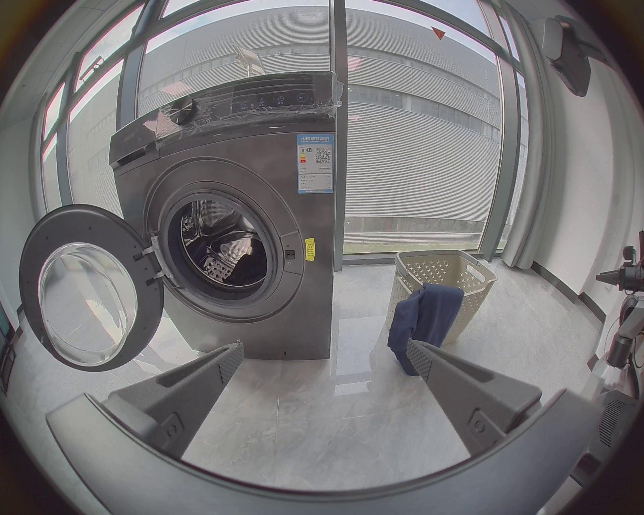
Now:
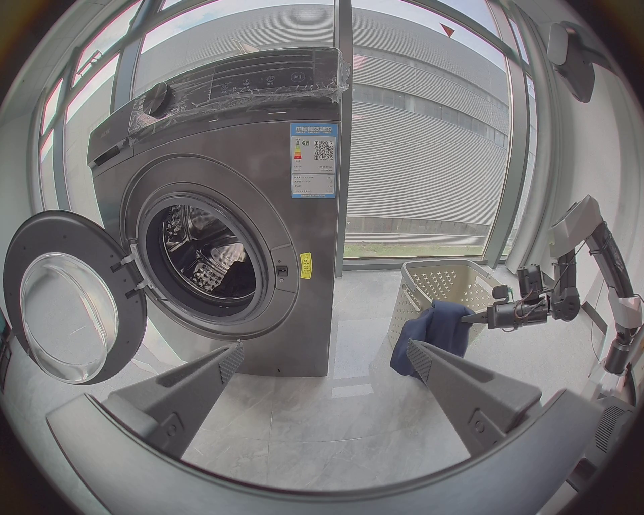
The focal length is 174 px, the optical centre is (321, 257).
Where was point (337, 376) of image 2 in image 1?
[339, 359]
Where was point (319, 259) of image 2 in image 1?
[320, 248]
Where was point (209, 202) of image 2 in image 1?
[229, 197]
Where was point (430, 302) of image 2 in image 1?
[420, 284]
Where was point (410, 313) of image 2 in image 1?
[403, 297]
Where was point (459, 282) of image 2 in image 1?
[451, 271]
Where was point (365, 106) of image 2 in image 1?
[362, 107]
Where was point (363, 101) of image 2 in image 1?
[360, 102]
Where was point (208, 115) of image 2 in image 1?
[230, 126]
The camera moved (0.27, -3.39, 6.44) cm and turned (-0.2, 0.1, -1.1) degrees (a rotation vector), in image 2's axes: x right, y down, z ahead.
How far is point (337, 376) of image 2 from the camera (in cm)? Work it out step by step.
Same point in image 1: (339, 359)
Lens distortion: too large to triangulate
Depth by eye ≈ 55.5 cm
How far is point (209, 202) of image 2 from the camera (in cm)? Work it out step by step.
Same point in image 1: (229, 197)
Lens distortion: too large to triangulate
Depth by eye ≈ 25.5 cm
